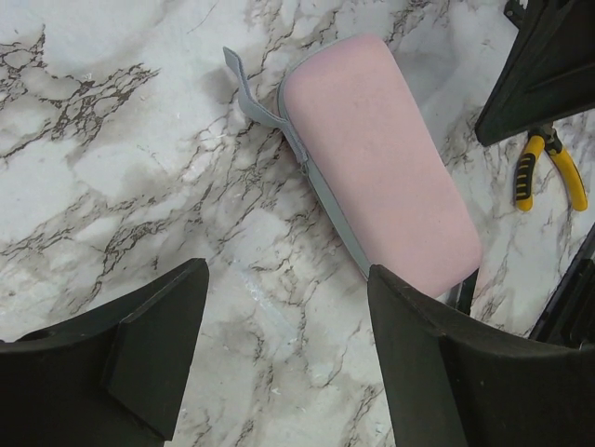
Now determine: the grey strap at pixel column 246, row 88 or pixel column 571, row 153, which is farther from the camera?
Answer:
Pixel column 571, row 153.
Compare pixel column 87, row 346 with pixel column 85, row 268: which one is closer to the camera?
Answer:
Pixel column 87, row 346.
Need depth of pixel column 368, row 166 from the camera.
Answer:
0.216 m.
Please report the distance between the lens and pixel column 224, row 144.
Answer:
0.234 m.
